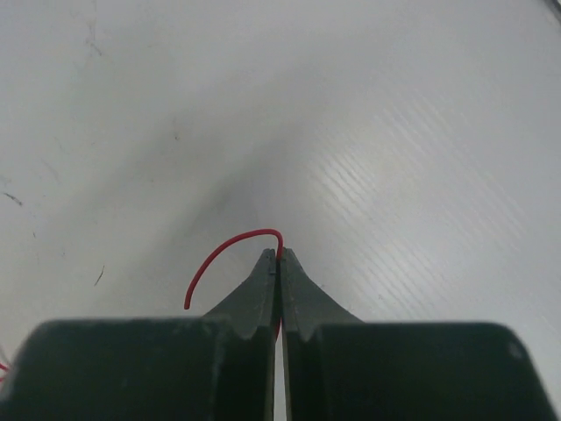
Estimate, in the real 3D scene, the distance from the point at 447,75 to the point at 197,274.
A. 409mm B. 270mm C. 617mm D. 179mm
Answer: D
is the camera less than 400mm away from the point at 518,48
A. No B. Yes
Answer: B
Tell me the distance from the camera to the point at 197,274.
A. 311mm B. 202mm
Answer: B
